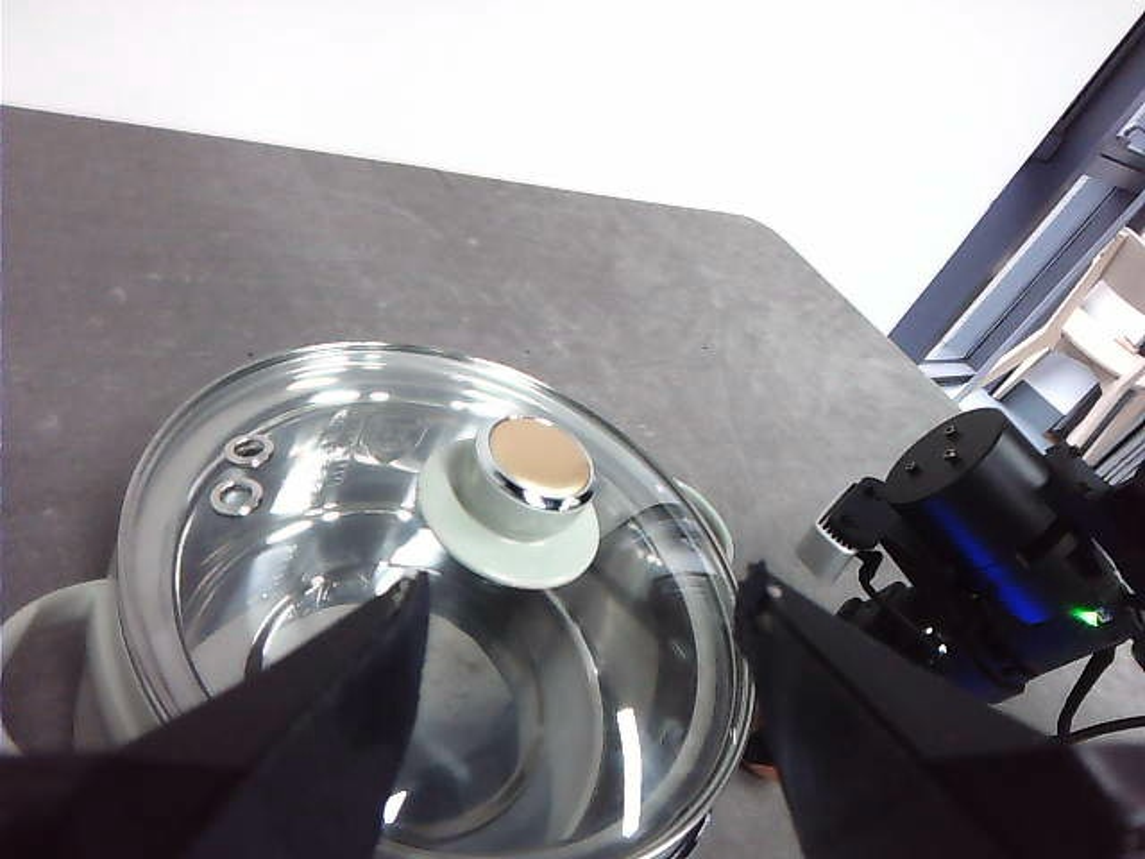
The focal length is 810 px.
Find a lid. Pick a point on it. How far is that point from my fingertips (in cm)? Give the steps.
Where the fingertips would meet: pixel (585, 594), depth ≈ 13.3 cm
Lid: pixel (328, 473), depth ≈ 35.5 cm
Forward = object depth - fingertip depth = 35.5 - 13.3 = 22.2 cm
Right of the fingertips ≈ -11.2 cm
Down from the fingertips ≈ -0.8 cm
Straight-line distance = √(forward² + right² + down²) = √(22.2² + (-11.2)² + (-0.8)²) = 24.9 cm
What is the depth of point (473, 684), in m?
0.40
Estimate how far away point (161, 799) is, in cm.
6.3
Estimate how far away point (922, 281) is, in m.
1.59
